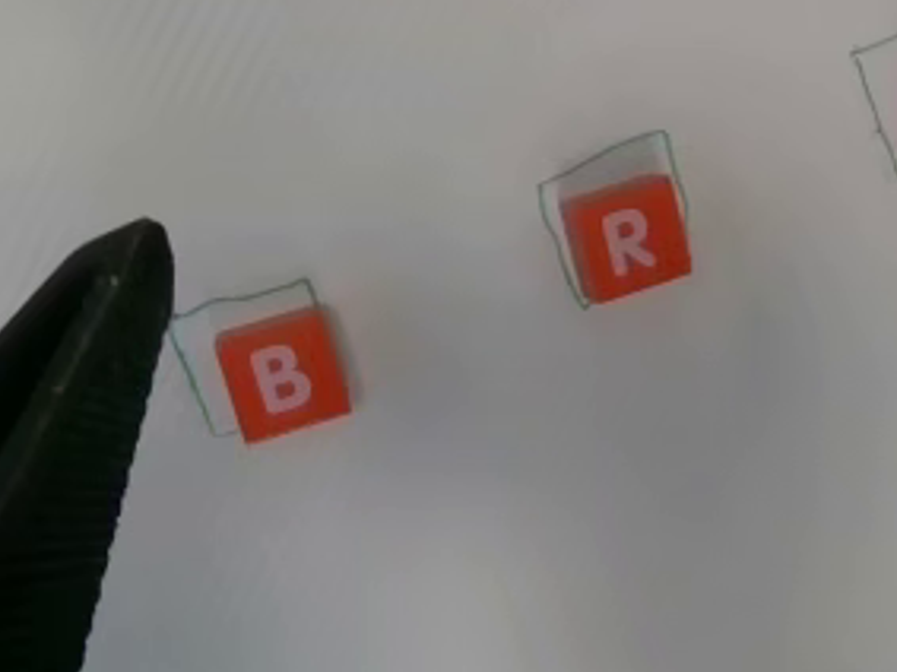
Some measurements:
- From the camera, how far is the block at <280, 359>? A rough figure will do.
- about 27cm
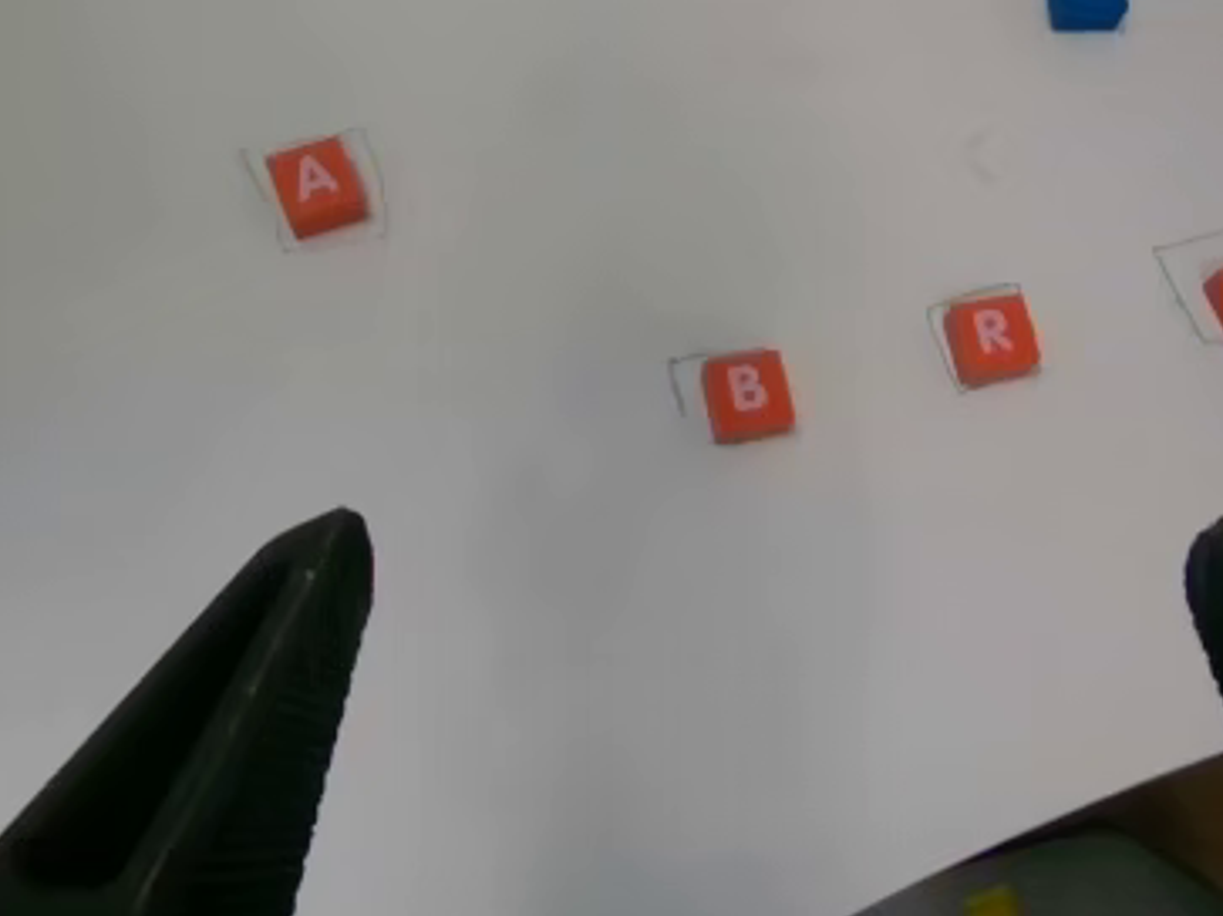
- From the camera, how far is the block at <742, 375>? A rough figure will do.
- about 41cm
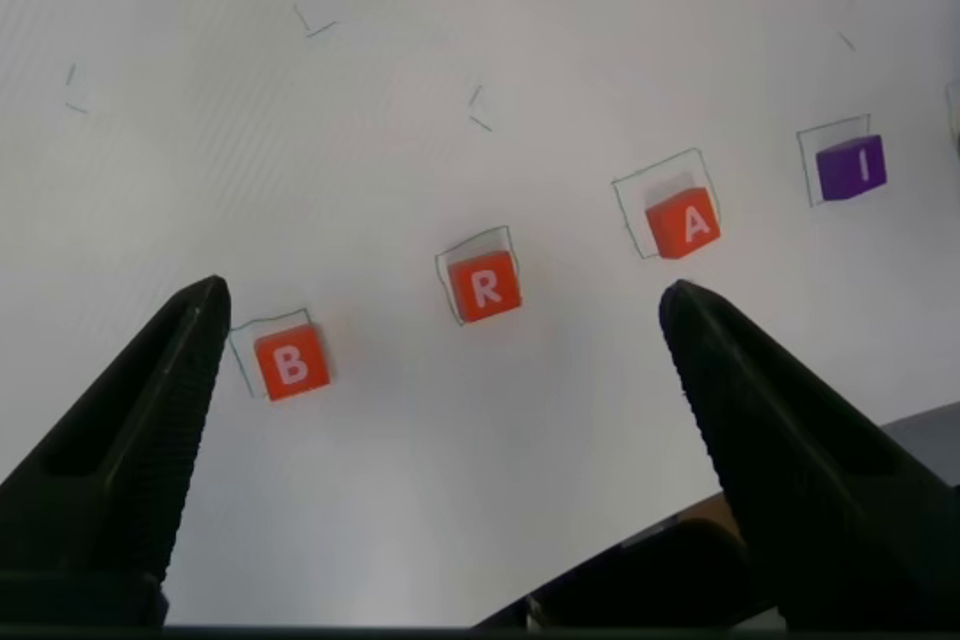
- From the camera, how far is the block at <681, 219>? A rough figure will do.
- about 30cm
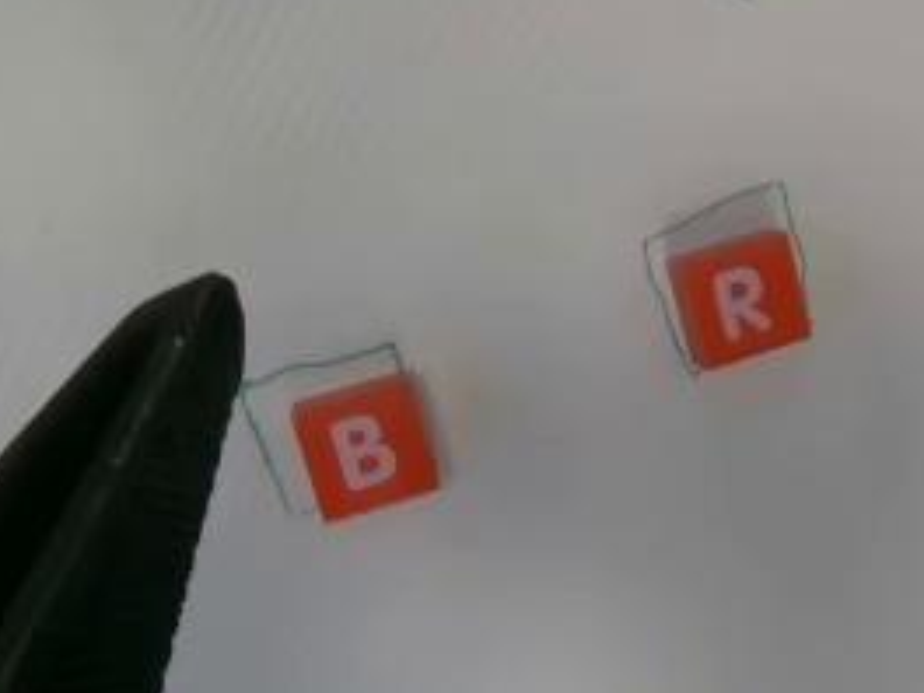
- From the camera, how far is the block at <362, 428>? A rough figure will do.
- about 27cm
